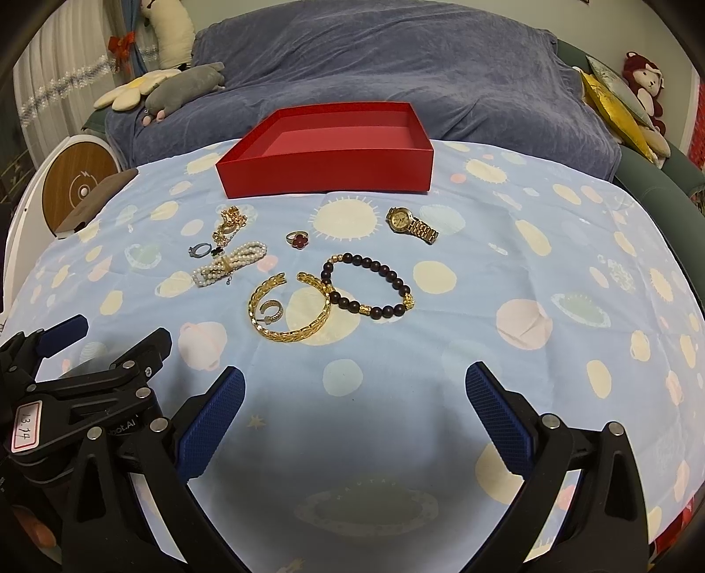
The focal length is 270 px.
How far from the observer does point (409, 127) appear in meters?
0.39

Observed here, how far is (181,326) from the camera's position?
0.586 feet

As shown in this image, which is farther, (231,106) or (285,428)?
(231,106)

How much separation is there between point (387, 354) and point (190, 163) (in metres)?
0.46

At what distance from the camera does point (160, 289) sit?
0.669ft

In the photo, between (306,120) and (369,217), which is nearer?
(369,217)

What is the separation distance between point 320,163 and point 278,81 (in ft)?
3.43

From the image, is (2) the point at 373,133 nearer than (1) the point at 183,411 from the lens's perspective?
No

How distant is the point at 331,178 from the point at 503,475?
294 millimetres

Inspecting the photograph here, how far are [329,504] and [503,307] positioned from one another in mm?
175

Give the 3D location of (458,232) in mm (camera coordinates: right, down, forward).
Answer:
(98, -50, 237)

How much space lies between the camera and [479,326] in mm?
173

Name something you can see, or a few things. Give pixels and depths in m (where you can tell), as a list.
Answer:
- dark bead bracelet (368, 287)
- gold bangle (290, 313)
- empty red box (326, 174): 0.266 m
- red stone (298, 240): 0.235 m
- pearl bracelet (229, 263)
- gold watch (412, 223): 0.235 m

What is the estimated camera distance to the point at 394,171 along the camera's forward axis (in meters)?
0.26

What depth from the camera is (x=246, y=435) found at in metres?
0.13

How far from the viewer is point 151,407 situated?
0.08 metres

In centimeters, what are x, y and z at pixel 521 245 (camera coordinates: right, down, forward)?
(15.9, -3.8, 22.1)

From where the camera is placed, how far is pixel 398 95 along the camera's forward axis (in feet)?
2.23
